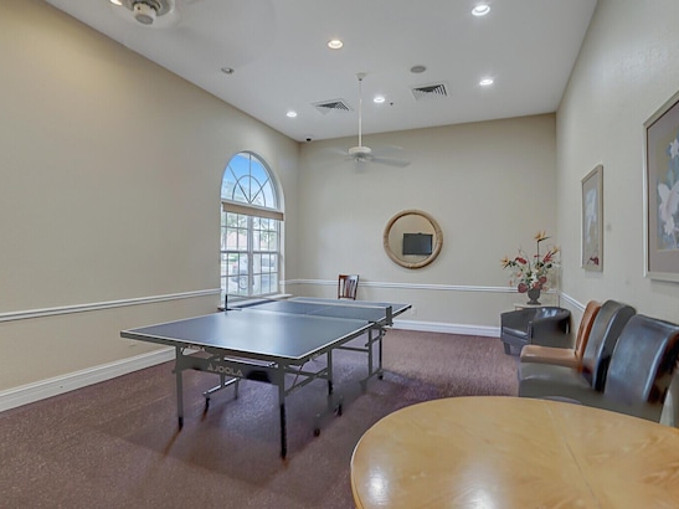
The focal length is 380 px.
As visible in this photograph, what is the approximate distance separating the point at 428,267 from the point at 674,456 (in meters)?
5.35

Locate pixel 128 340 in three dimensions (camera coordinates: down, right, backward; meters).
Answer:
(0.90, -2.20, -3.90)

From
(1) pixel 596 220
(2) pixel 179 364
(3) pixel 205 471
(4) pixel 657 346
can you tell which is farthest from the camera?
(1) pixel 596 220

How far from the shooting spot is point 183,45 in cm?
379

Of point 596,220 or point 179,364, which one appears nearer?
point 179,364

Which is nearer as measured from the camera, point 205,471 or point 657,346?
point 657,346

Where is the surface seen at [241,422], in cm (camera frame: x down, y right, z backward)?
(125, -73, -282)

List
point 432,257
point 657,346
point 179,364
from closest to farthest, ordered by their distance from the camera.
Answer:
1. point 657,346
2. point 179,364
3. point 432,257

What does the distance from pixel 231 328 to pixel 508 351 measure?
12.3 feet

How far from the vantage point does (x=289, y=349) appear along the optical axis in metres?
2.19

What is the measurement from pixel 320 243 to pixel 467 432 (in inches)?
236

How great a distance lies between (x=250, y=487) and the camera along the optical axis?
2057 mm

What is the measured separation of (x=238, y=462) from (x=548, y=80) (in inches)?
199

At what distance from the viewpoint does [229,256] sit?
5495mm

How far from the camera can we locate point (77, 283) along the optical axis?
3444 mm

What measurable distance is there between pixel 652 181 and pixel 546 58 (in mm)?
2643

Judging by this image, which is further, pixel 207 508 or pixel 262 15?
pixel 262 15

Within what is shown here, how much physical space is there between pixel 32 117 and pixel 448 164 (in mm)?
5313

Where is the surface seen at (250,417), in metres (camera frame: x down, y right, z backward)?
(1.25, -0.69, -2.92)

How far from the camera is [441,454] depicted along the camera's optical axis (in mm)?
989

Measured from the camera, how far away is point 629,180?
100 inches

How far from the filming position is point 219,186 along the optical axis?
5115 millimetres

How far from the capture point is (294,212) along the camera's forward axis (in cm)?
703
